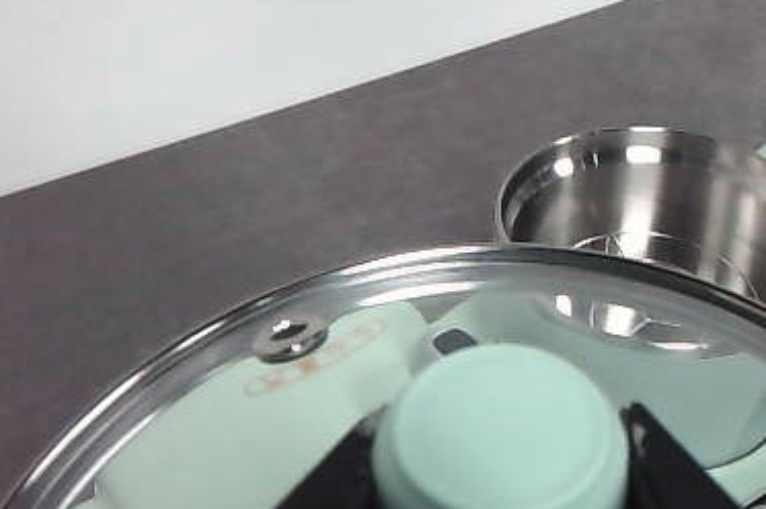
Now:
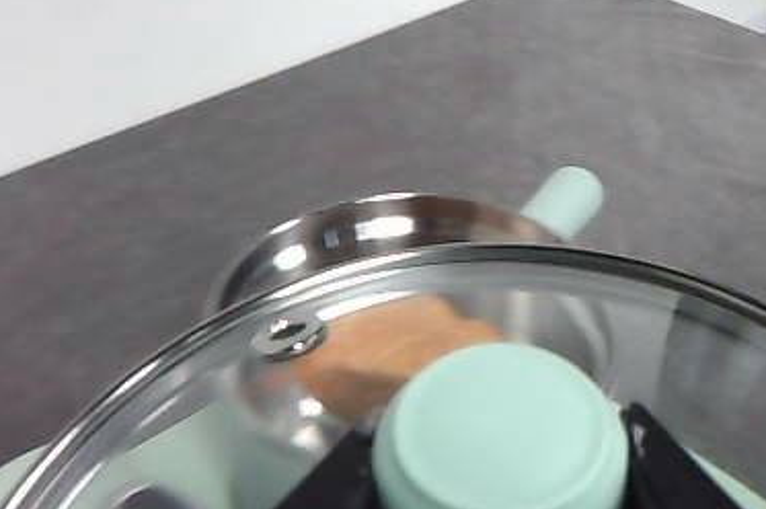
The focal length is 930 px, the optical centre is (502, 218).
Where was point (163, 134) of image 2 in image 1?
[438, 75]
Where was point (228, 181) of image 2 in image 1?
[491, 119]
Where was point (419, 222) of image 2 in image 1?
[666, 154]
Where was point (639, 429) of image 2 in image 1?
on the gripper
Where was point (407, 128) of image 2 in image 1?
[648, 85]
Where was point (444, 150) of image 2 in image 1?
[681, 108]
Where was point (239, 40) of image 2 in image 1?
out of view
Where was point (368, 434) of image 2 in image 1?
on the gripper
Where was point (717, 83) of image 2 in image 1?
out of view
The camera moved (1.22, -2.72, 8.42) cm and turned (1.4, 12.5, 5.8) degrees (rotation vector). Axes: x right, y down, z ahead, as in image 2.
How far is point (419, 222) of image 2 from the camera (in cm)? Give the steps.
Same point in image 1: (666, 154)
Lens distortion: small
With the camera's turn undone = (666, 154) rotated by (-1.4, -12.5, -5.8) degrees = (456, 172)
Parallax in y = 172 − 222 = -50 px
Pixels from centre = 172 − 218 = -46 px
Depth = (focal length × move down − pixels from centre × move ahead) / parallax = (930 × (-2.72) − (-46) × 8.42) / (-50) = (-2529.6 − (-387.32)) / (-50) = -2142.28 / (-50) = 42.8 cm
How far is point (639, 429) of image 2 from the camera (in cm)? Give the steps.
Same point in image 1: it moves with the camera, so can't triangulate
Estimated depth ≈ 11.2 cm
